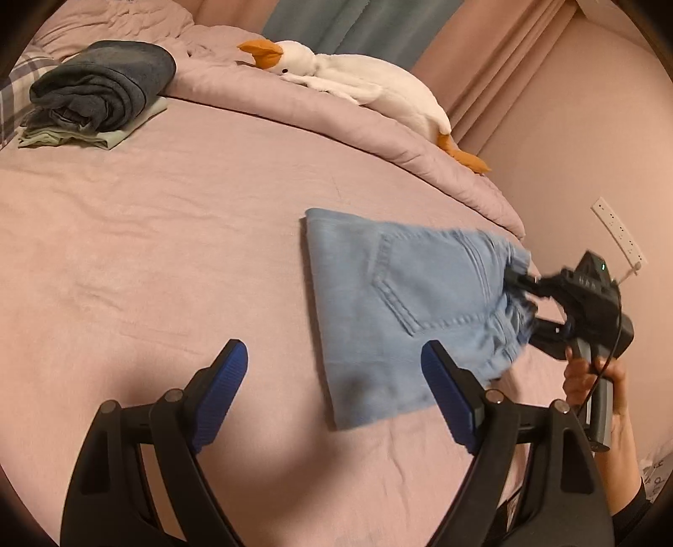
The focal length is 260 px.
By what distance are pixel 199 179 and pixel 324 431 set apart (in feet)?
0.902

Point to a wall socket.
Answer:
(618, 232)

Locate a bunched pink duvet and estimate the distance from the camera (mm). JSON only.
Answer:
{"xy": [294, 105], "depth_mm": 421}

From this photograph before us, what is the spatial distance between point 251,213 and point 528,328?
1.082ft

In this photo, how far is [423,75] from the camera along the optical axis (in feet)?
3.414

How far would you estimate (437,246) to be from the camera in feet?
0.732

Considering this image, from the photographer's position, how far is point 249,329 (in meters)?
0.176

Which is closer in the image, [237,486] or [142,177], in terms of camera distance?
[237,486]

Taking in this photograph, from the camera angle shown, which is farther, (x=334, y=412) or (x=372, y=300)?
(x=372, y=300)

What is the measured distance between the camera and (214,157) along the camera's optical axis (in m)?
0.285

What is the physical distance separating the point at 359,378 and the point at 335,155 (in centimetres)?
40.5

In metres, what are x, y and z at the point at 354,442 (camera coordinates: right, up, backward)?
(0.012, -0.118, -0.155)

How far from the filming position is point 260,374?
15.9 centimetres

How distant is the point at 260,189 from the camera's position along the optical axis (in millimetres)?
284

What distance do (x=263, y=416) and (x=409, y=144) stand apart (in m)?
0.617

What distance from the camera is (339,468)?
0.454 ft

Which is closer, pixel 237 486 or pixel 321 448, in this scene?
pixel 237 486

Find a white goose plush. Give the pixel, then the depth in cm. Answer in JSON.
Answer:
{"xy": [370, 84], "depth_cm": 56.8}

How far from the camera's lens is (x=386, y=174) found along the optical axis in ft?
1.664

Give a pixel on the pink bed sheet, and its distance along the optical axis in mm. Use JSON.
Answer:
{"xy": [168, 252], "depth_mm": 178}

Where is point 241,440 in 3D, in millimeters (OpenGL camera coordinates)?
(-57, -99, -125)
